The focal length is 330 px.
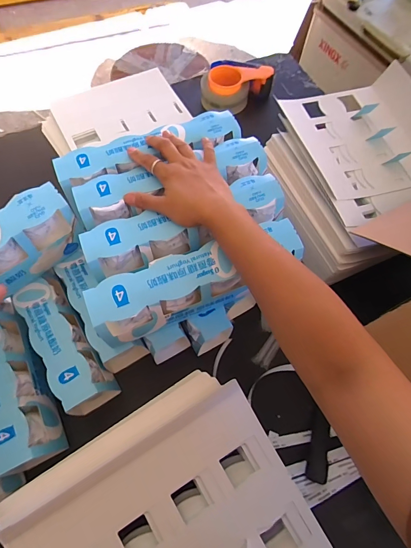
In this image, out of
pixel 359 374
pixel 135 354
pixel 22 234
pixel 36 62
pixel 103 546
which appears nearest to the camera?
pixel 359 374

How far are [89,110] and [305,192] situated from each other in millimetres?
493

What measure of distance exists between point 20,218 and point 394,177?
0.633 metres

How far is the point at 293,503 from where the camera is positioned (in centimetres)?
38.1

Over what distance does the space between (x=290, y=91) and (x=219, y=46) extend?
5.269 ft

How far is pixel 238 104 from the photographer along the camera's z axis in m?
0.765

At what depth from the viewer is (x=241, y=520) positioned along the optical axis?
14.56 inches

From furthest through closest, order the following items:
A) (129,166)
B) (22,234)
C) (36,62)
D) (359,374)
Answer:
(36,62) > (129,166) > (22,234) > (359,374)

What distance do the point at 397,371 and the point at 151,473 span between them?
0.942ft

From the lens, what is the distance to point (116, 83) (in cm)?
74.9

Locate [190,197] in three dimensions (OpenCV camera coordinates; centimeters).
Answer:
(-1.8, -9.0, 39.0)

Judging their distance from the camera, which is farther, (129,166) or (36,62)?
(36,62)

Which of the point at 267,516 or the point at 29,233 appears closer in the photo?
the point at 267,516

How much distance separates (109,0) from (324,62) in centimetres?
188.0

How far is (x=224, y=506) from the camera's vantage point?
37.3 cm

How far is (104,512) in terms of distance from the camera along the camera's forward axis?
36.1 cm

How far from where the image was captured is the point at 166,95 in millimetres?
743

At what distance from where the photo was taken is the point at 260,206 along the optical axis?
439 millimetres

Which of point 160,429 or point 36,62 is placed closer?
point 160,429

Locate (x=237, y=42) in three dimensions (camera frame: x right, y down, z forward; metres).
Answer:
(0.193, -1.409, 2.007)

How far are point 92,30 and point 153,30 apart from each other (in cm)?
36.3

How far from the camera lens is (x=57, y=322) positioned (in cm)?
45.8

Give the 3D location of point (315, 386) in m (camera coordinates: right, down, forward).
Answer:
(0.102, 0.104, 0.306)
